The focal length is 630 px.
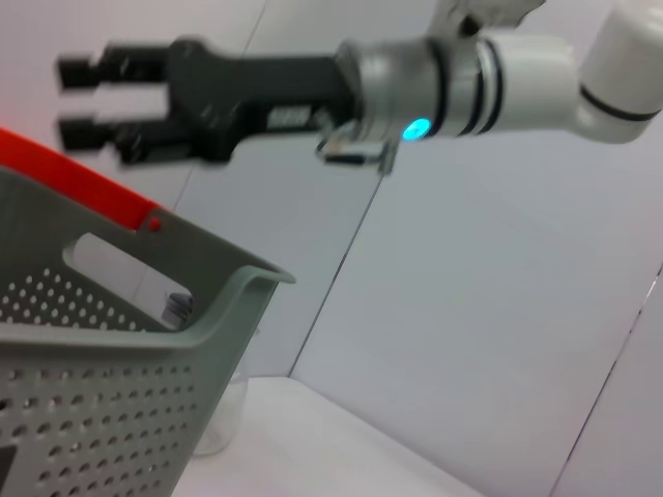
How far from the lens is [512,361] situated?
0.836 meters

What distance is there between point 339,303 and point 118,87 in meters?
0.521

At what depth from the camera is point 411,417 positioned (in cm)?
87.6

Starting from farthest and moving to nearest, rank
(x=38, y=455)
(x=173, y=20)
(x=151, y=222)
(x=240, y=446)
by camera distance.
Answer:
(x=240, y=446)
(x=173, y=20)
(x=151, y=222)
(x=38, y=455)

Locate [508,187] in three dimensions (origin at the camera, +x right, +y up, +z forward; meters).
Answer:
(0.251, 0.089, 0.864)

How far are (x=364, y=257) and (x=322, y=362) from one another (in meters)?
0.168

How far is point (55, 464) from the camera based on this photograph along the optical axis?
0.758ft

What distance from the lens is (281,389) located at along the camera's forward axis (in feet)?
2.813

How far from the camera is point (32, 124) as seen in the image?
0.447m

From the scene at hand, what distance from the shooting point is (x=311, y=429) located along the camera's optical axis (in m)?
0.754

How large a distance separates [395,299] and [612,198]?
314 mm

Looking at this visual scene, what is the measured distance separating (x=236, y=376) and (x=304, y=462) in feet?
0.463

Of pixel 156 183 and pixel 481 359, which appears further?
pixel 481 359

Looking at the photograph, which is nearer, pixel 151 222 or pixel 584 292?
pixel 151 222

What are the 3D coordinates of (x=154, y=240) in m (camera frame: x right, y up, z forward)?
(-0.107, 0.008, 0.400)

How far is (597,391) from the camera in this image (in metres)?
0.795

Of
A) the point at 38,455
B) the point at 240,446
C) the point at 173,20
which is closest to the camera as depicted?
the point at 38,455

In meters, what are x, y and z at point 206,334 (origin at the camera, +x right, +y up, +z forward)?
(-0.050, -0.035, 0.268)

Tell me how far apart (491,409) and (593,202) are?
30.1 centimetres

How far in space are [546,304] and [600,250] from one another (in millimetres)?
96

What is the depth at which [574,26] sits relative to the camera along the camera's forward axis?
83.8 centimetres

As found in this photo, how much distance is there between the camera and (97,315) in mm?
408

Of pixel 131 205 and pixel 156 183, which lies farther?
pixel 156 183
